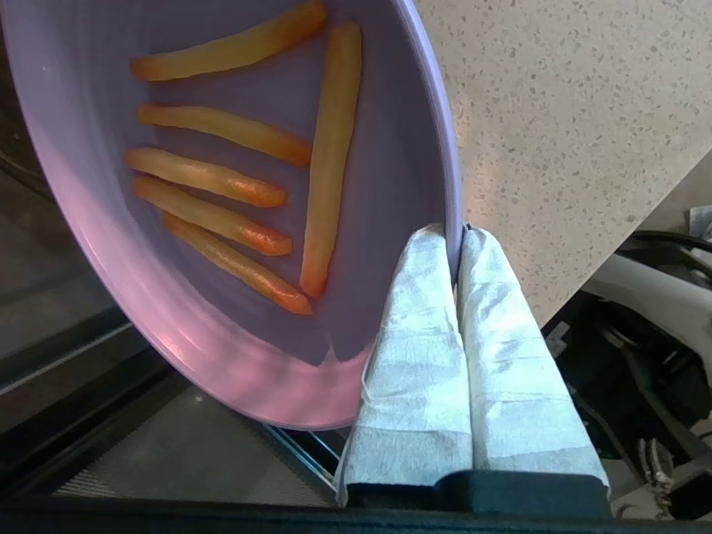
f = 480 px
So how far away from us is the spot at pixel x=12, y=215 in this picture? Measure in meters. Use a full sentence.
Looking through the camera, the spot at pixel x=12, y=215 is about 0.371 m away.

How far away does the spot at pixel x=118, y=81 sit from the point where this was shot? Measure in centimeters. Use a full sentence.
In camera coordinates, the spot at pixel x=118, y=81 has a depth of 20.7 cm.

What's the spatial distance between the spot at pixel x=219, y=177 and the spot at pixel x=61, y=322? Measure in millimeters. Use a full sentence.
From the spot at pixel x=219, y=177 to the spot at pixel x=61, y=322 it is 205 mm.

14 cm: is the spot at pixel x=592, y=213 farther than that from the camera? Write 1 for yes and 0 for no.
1

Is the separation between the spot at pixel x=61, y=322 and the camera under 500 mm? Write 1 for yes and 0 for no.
1

